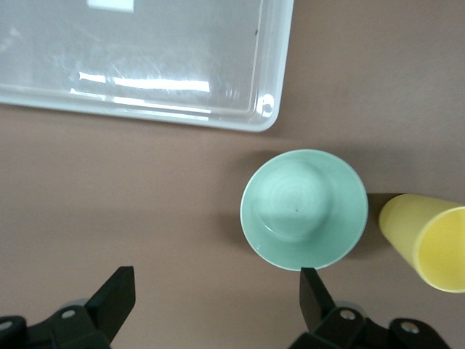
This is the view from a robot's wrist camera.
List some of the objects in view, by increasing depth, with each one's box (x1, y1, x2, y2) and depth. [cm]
clear plastic container: [0, 0, 293, 132]; 28.1 cm
yellow cup: [379, 194, 465, 293]; 29.1 cm
mint green bowl: [240, 149, 368, 270]; 30.8 cm

